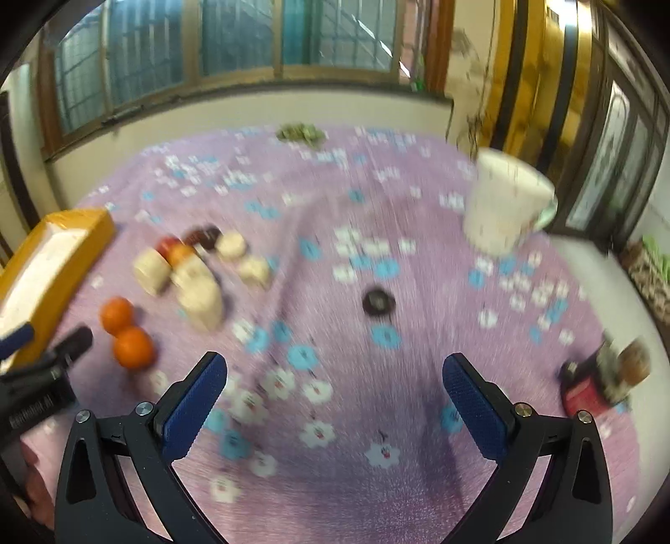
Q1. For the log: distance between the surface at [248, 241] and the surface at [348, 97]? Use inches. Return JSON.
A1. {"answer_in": 44.7}

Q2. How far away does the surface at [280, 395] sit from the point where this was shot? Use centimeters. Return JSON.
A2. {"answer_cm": 15.3}

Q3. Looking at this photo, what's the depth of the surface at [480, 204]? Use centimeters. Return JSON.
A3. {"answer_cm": 23.6}

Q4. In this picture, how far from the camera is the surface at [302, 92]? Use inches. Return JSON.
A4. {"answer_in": 38.5}

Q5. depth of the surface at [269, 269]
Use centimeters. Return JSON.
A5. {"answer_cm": 21.0}

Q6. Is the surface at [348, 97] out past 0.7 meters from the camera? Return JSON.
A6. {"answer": true}

